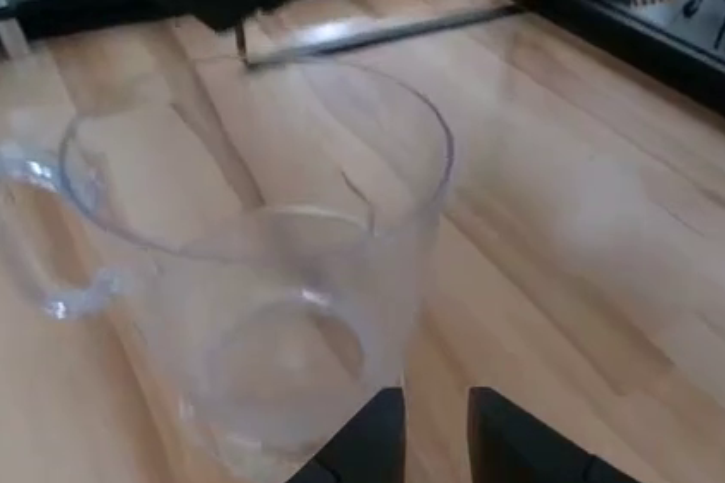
Question: left or right to line up w/ the handle near (18, 224)? Answer in JSON.
Answer: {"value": "left"}

Question: Determine the axial distance between the fingertips and the handle near (18, 224). Give it in mm. Answer in JSON.
Answer: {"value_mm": 111}

Question: For the handle near (18, 224), give the up-or-down offset from the gripper's boresight in the wrist image. Give it in mm. Answer in JSON. Use signs: + is down.
Answer: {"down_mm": -14}

